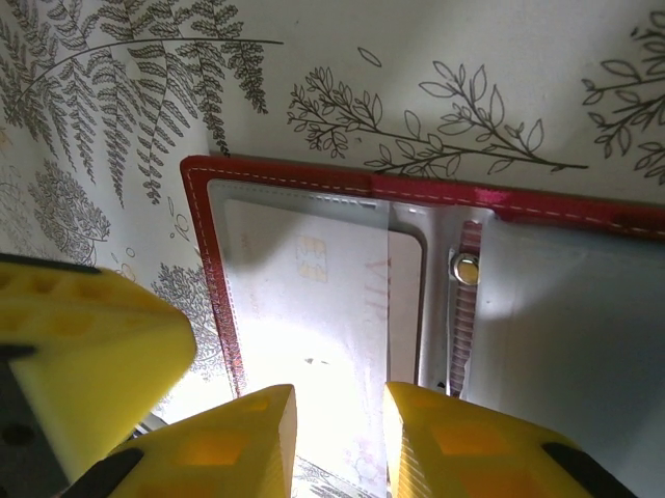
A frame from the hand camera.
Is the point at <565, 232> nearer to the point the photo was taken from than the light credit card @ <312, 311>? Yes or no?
Yes
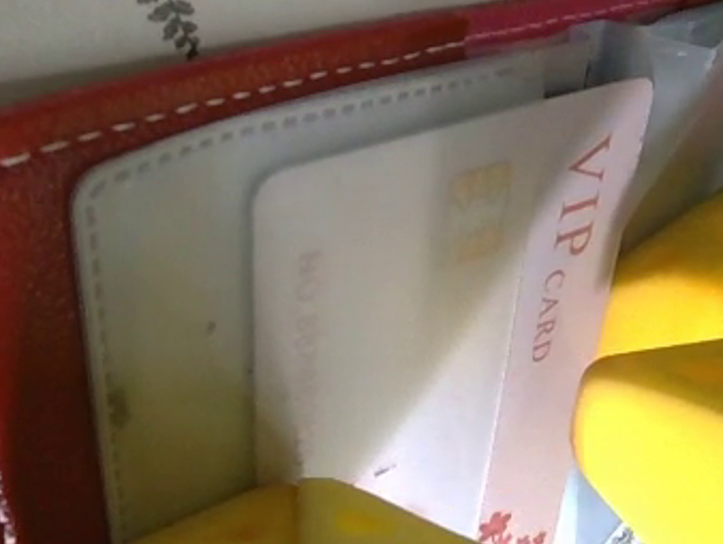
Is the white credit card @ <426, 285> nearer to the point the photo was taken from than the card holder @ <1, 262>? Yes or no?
No
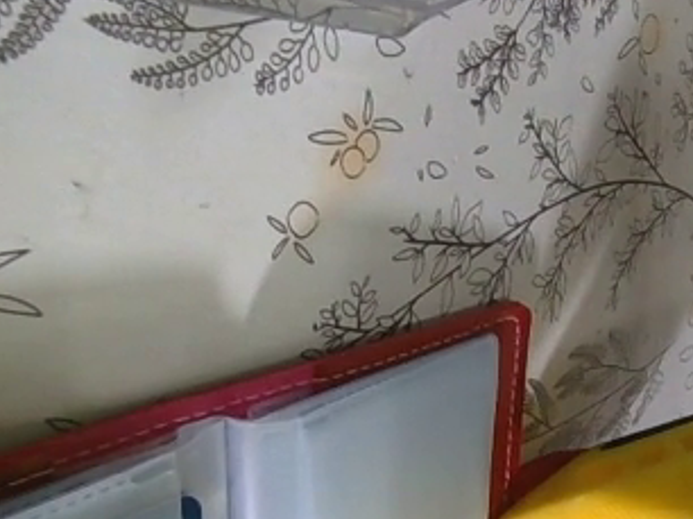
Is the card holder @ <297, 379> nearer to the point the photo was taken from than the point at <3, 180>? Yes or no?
No
